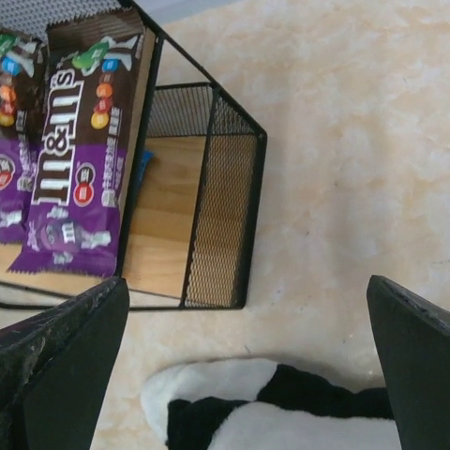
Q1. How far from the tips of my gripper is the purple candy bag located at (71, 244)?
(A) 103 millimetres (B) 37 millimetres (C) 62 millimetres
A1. A

